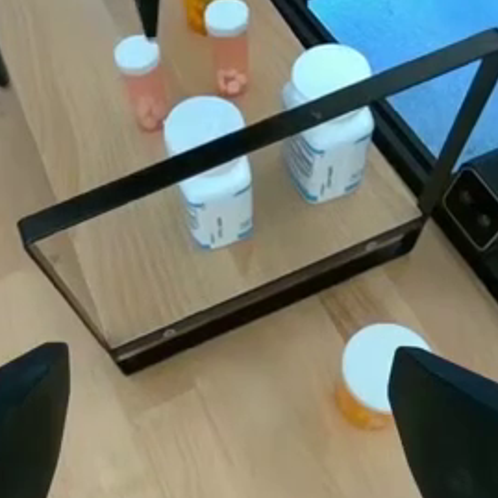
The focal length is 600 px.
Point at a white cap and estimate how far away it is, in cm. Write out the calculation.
Pixel: (367, 360)
Edge pixels: (356, 397), (399, 326)
Apparent span = √((399 - 356)² + (397 - 326)²) = 83 px
True span ≈ 4.3 cm
Depth = focal length · true span / apparent span = 600 · 4.3 / 83 = 31.1 cm
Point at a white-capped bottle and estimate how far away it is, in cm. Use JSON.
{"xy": [326, 152], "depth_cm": 31.4}
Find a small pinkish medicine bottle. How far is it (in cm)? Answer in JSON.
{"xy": [228, 13], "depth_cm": 35.5}
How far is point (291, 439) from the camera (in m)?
0.350
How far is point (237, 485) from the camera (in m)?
0.342
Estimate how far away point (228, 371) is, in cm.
37.2
